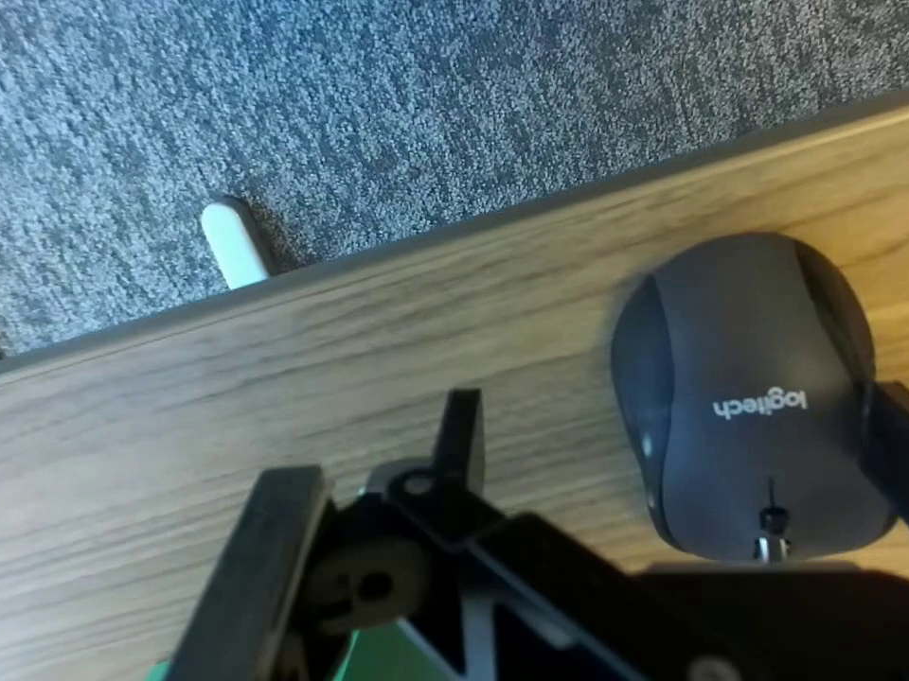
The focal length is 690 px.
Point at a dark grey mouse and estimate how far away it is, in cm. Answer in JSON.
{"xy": [749, 368], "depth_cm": 15.9}
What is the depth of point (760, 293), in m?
0.164
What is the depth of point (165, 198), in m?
0.989
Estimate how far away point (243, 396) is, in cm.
21.4
